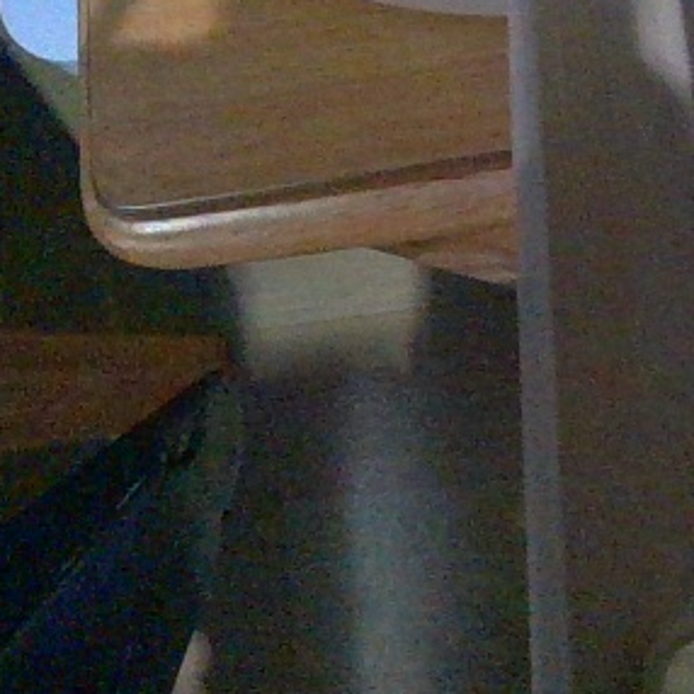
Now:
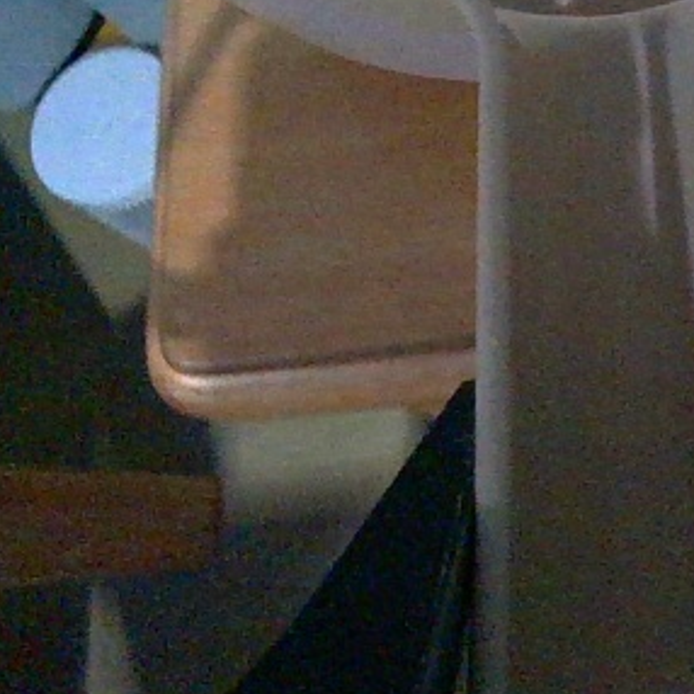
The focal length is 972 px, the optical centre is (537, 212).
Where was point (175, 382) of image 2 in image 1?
[114, 228]
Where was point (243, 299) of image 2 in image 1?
[185, 132]
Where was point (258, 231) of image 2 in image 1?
[197, 53]
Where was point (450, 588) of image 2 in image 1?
on the gripper
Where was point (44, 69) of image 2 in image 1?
out of view
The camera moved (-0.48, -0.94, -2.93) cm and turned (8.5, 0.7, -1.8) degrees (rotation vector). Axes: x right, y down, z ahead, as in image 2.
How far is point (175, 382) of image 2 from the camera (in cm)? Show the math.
Same point in image 1: (114, 228)
Lens distortion: small
With the camera's turn undone = (114, 228) rotated by (-8.5, -0.7, 1.8) degrees = (92, 360)
Shift in x = 92 − 175 = -83 px
Pixels from centre = 92 − 537 = -445 px
Depth = (focal length × move right − pixels from centre × move ahead) / shift = (972 × (-0.48) − (-445) × (-2.93)) / (-83) = (-466.56 − 1303.85) / (-83) = -1770.41 / (-83) = 21.3 cm
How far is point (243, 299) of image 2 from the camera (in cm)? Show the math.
Same point in image 1: (185, 132)
Lens distortion: small
With the camera's turn undone = (185, 132) rotated by (-8.5, -0.7, 1.8) degrees = (173, 265)
Shift in x = 173 − 243 = -70 px
Pixels from centre = 173 − 537 = -364 px
Depth = (focal length × move right − pixels from centre × move ahead) / shift = (972 × (-0.48) − (-364) × (-2.93)) / (-70) = (-466.56 − 1066.52) / (-70) = -1533.08 / (-70) = 21.9 cm
